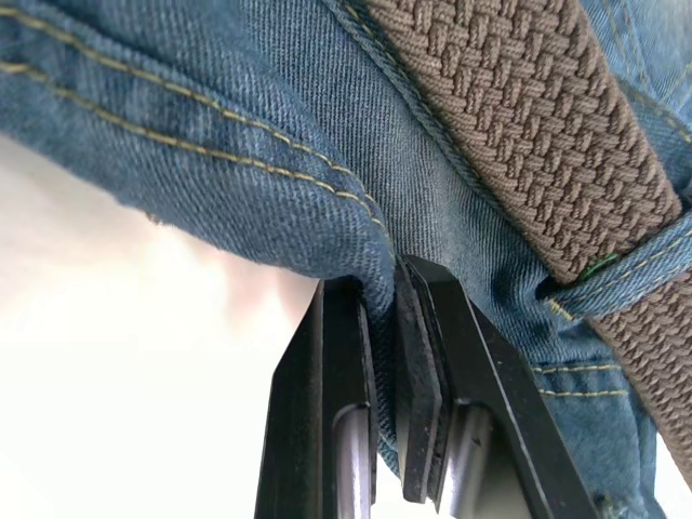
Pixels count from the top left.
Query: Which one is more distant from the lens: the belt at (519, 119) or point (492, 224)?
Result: point (492, 224)
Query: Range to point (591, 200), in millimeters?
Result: approximately 89 mm
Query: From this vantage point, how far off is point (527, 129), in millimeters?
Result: approximately 84 mm
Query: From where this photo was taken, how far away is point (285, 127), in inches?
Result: approximately 2.7 in
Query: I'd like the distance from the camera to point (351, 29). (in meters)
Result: approximately 0.086 m
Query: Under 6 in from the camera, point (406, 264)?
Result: yes
